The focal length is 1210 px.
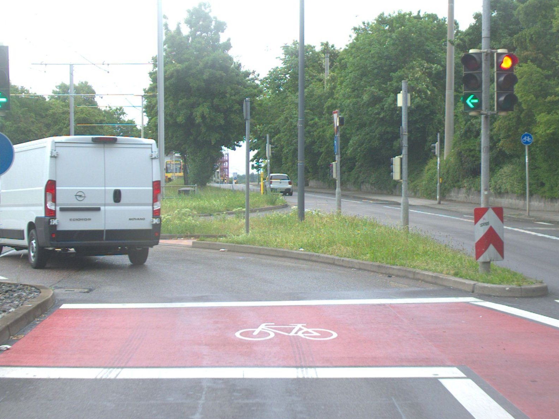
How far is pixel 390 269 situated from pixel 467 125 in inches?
1660

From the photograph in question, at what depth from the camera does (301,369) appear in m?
9.86

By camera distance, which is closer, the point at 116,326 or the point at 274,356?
the point at 274,356

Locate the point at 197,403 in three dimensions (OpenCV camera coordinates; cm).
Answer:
(-56, 132, 827)

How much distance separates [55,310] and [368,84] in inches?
2485

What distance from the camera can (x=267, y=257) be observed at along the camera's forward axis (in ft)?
72.8

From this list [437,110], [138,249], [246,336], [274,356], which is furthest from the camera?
[437,110]

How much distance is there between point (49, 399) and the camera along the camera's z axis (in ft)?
27.5

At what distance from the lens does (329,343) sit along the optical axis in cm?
1143

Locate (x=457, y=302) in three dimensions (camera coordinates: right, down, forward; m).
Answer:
(2.19, 1.13, 14.94)

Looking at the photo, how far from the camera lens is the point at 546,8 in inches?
1844

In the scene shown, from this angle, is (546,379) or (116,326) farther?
(116,326)

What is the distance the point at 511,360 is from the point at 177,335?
3.28 meters

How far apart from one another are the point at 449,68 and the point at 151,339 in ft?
208

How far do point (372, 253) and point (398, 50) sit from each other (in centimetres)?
5724

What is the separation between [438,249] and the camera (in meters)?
19.7

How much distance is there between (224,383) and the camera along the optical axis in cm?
907

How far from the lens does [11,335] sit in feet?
36.4

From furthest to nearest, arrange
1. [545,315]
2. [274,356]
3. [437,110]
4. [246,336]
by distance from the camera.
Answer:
[437,110] → [545,315] → [246,336] → [274,356]

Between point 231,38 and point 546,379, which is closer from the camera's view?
point 546,379

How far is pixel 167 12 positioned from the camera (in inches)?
2502

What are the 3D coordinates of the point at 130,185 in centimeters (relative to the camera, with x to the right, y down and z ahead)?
(-245, -39, 1995)

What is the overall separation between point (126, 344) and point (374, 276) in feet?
25.0
